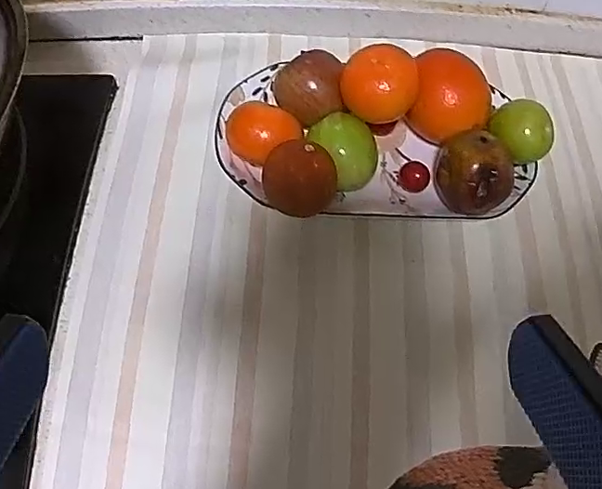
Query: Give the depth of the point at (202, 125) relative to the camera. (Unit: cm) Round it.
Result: It's roughly 50 cm from the lens.
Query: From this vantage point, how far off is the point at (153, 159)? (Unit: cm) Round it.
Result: Estimated at 48 cm.
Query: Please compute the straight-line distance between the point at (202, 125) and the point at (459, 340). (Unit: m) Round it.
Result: About 0.29 m apart.
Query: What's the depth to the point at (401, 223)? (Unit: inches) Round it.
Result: Roughly 18 in.
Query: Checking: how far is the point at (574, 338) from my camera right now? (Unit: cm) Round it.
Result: Around 42 cm.
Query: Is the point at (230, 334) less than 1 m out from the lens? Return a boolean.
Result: True
